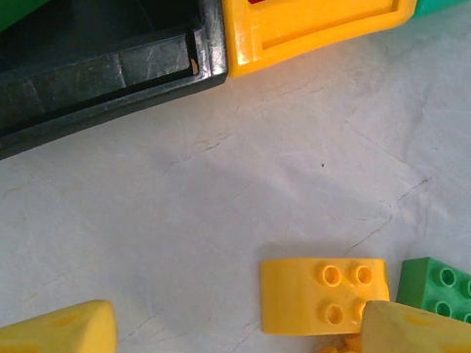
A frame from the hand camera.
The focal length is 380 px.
To keep a tool well away from the green brick near x=456, y=294, on which side of the yellow rounded brick near x=325, y=294 should it wait, left or right in the image? Left
The gripper is over the yellow rounded brick near x=325, y=294 and must go to the green brick near x=456, y=294. Which way across the image should it move, right or left? Right
